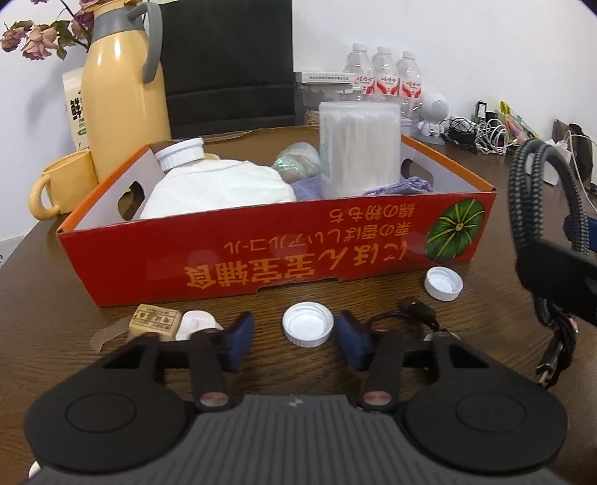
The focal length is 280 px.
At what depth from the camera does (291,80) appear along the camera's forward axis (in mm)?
422

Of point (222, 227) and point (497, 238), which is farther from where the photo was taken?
point (497, 238)

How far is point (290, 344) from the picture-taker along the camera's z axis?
15.9 centimetres

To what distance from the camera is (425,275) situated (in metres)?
0.19

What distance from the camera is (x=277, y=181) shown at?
0.677 feet

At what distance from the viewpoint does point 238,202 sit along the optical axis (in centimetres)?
18.7

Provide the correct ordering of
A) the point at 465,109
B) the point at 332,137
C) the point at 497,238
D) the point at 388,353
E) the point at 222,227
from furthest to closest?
1. the point at 465,109
2. the point at 497,238
3. the point at 332,137
4. the point at 222,227
5. the point at 388,353

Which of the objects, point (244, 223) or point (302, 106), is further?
point (302, 106)

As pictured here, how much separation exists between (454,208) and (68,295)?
1.069 feet

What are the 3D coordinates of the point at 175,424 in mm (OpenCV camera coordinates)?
(-26, 38, 47)

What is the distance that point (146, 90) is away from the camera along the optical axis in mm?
299

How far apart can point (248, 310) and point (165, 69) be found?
1.577ft

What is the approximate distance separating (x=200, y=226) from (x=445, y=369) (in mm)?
135

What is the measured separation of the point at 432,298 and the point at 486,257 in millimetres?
95

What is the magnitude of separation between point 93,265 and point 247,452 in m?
0.17

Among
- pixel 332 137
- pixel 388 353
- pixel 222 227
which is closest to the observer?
pixel 388 353

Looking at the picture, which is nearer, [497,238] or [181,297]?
[181,297]

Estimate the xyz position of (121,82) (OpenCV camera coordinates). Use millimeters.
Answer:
(-237, -225, 271)

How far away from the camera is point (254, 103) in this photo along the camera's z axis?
1.461 feet

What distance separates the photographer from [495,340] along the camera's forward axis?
150 mm

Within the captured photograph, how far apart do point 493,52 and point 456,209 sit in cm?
78.6

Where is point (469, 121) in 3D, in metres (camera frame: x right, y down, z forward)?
(0.448, -0.333, 0.568)

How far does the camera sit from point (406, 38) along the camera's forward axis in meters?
0.49
